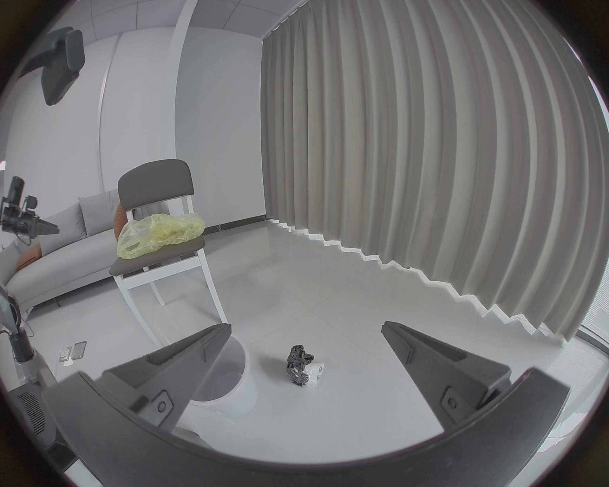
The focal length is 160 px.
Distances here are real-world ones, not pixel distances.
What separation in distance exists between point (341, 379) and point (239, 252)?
1.307 m

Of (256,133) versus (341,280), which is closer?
(341,280)

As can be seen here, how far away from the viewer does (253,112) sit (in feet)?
5.920

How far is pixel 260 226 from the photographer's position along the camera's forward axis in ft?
7.193

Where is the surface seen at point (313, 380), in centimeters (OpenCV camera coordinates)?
(3.1, 46.3, 45.8)

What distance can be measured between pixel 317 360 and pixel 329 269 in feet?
2.251

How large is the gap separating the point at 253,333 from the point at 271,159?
6.604 feet

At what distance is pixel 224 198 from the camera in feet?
6.503

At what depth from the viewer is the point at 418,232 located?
0.963 meters

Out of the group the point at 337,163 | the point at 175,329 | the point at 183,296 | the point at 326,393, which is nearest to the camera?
the point at 326,393

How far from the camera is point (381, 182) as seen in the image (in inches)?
40.68

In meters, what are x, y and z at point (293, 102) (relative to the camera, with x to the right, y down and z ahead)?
(-0.116, -1.468, 1.363)

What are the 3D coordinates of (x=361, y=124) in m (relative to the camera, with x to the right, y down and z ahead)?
(0.426, -0.893, 1.018)

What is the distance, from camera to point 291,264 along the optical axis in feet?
4.096

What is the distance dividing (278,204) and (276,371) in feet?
6.176

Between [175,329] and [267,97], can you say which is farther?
[267,97]

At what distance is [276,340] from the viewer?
64.3 centimetres

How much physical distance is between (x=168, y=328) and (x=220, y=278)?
489 mm

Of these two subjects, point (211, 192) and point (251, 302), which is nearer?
point (251, 302)

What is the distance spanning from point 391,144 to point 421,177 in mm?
282

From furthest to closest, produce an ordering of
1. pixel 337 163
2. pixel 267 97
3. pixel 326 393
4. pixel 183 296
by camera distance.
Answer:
1. pixel 267 97
2. pixel 337 163
3. pixel 183 296
4. pixel 326 393

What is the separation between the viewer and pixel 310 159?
1.476m

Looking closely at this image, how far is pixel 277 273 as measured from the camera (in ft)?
3.737
